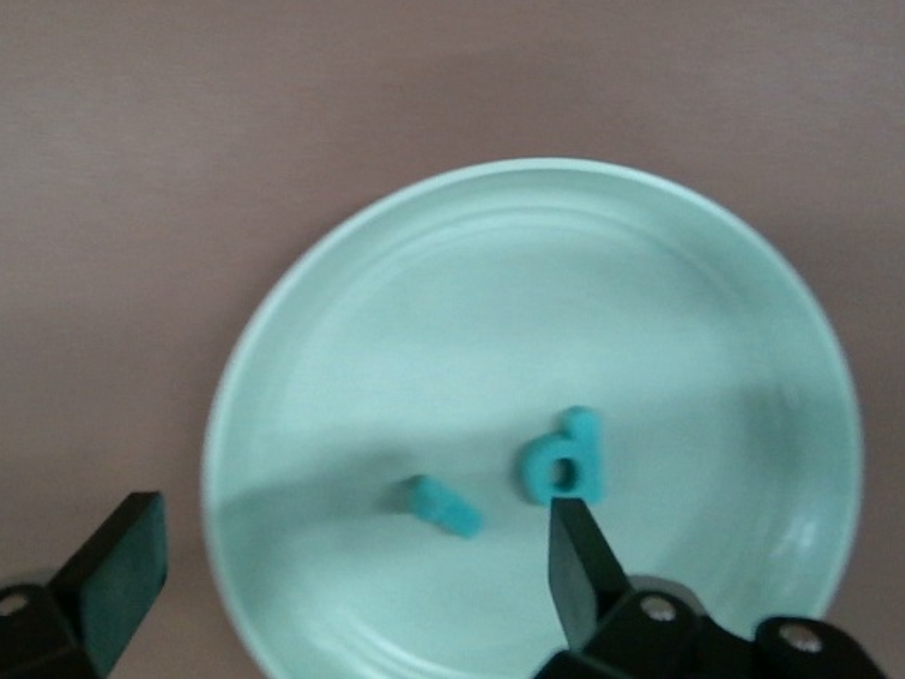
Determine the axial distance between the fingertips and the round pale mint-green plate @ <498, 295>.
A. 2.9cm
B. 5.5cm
B
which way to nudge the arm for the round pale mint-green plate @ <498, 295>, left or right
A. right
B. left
A
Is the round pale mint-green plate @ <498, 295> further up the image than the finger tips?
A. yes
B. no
A
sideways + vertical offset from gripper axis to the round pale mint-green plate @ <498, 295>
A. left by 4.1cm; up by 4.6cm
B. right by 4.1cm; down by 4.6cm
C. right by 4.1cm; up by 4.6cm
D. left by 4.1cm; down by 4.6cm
C
